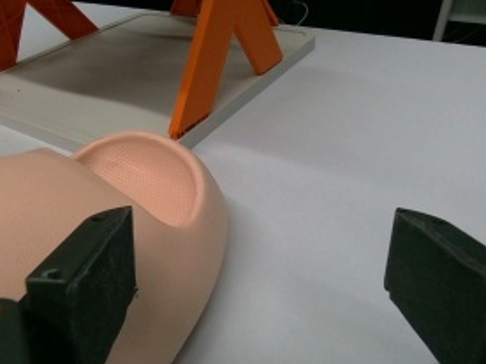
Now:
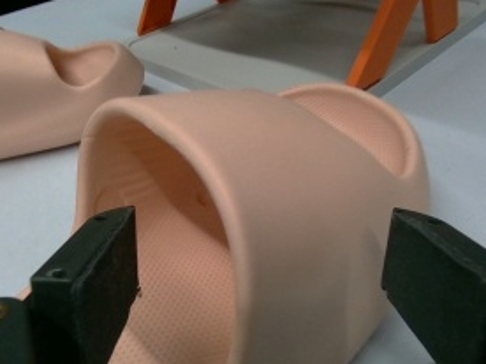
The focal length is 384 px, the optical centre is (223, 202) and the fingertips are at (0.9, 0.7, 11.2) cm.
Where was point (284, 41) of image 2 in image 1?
[126, 79]
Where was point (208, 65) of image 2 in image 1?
[48, 109]
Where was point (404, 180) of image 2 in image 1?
[186, 227]
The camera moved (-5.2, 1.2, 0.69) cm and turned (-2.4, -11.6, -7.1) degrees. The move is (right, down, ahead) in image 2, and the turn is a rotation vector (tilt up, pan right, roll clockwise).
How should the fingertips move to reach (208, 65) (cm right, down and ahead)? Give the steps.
Match in image 1: (48, 109)
Lens distortion: small
With the camera's turn undone = (48, 109) rotated by (2.4, 11.6, 7.1) degrees = (146, 83)
Disparity in x = 146 − 208 = -62 px
Pixels from centre = 146 − 223 = -77 px
Depth = (focal length × move right − pixels from centre × move ahead) / disparity = (384 × (-5.2) − (-77) × 0.69) / (-62) = (-1996.8 − (-53.13)) / (-62) = -1943.67 / (-62) = 31.3 cm
Right of the camera = (x − centre x) × depth / focal length = (208 − 223) × 31.3 / 384 = -1.2 cm
Down from the camera = (y − centre y) × depth / focal length = (65 − 202) × 31.3 / 384 = -11.2 cm
From the fingertips = (right, down, depth) − fingertips = (-1.2, -11.2, 31.3) − (0.9, 0.7, 11.2) = (-2.1, -11.9, 20.1) cm
If I closed now, would that point be between the fingertips? no
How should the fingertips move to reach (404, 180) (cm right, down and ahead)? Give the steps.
Match in image 1: (186, 227)
Lens distortion: small
With the camera's turn undone = (186, 227) rotated by (2.4, 11.6, 7.1) degrees = (262, 211)
Disparity in x = 262 − 404 = -142 px
Pixels from centre = 262 − 223 = 39 px
Depth = (focal length × move right − pixels from centre × move ahead) / disparity = (384 × (-5.2) − 39 × 0.69) / (-142) = (-1996.8 − 26.91) / (-142) = -2023.71 / (-142) = 14.3 cm
Right of the camera = (x − centre x) × depth / focal length = (404 − 223) × 14.3 / 384 = 6.7 cm
Down from the camera = (y − centre y) × depth / focal length = (180 − 202) × 14.3 / 384 = -0.8 cm
From the fingertips = (right, down, depth) − fingertips = (6.7, -0.8, 14.3) − (0.9, 0.7, 11.2) = (5.8, -1.5, 3.1) cm
If I closed now, would that point be between the fingertips? no
